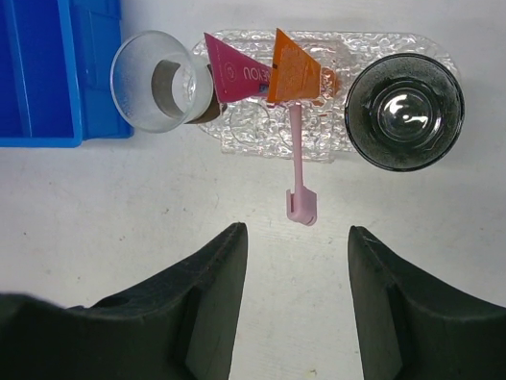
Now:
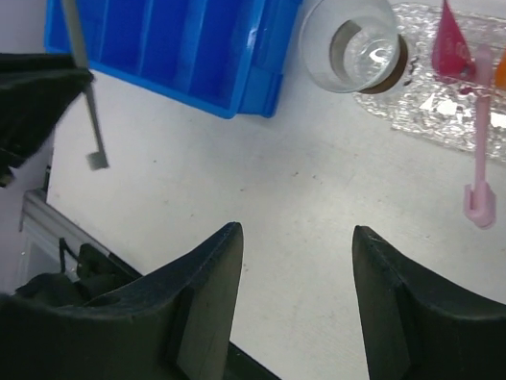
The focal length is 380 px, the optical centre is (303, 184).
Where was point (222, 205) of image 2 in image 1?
[105, 259]
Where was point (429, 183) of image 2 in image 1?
[285, 189]
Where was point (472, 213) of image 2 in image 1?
[293, 215]
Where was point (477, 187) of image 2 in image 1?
[295, 190]
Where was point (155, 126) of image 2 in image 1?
[14, 197]
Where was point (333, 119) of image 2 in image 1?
[186, 151]
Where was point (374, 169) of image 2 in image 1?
[235, 189]
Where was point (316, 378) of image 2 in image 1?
out of view
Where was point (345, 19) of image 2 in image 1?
[157, 60]
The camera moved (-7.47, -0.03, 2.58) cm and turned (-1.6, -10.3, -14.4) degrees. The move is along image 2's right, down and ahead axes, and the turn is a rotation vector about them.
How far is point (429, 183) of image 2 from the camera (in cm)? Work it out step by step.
In image 1: (285, 189)
Lens distortion: small
Corrected for the turn = (285, 189) rotated by (1.6, 10.3, 14.4) degrees = (354, 182)
Parallax in x = 354 - 429 = -75 px
Pixels from centre = 354 - 303 = 51 px
Depth = (focal length × move right - pixels from centre × move ahead) / parallax = (380 × (-7.47) - 51 × 2.58) / (-75) = (-2838.6 - 131.58) / (-75) = -2970.18 / (-75) = 39.6 cm
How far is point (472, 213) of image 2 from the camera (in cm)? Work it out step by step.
In image 1: (293, 215)
Lens distortion: small
Corrected for the turn = (293, 215) rotated by (1.6, 10.3, 14.4) degrees = (355, 210)
Parallax in x = 355 - 472 = -117 px
Pixels from centre = 355 - 303 = 52 px
Depth = (focal length × move right - pixels from centre × move ahead) / parallax = (380 × (-7.47) - 52 × 2.58) / (-117) = (-2838.6 - 134.16) / (-117) = -2972.76 / (-117) = 25.4 cm
